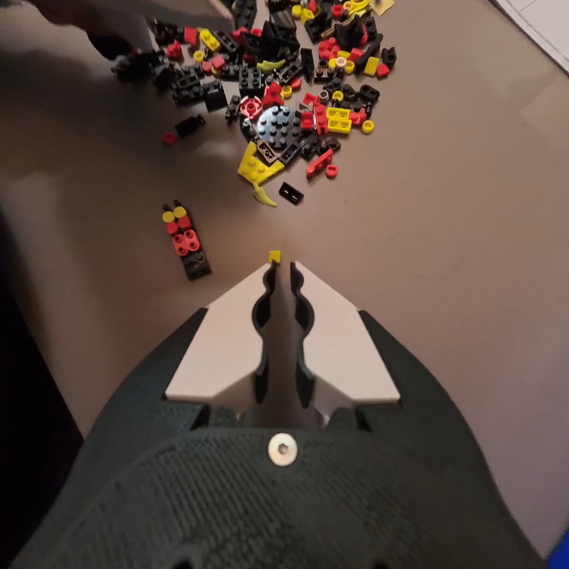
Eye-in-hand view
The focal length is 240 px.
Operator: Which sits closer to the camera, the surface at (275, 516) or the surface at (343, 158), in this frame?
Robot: surface at (275, 516)
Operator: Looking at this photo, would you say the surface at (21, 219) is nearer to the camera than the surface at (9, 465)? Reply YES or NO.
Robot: NO
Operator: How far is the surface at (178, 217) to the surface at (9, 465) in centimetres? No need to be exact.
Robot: 18
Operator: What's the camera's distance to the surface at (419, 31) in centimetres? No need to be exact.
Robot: 18
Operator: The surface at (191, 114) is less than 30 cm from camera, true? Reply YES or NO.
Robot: YES
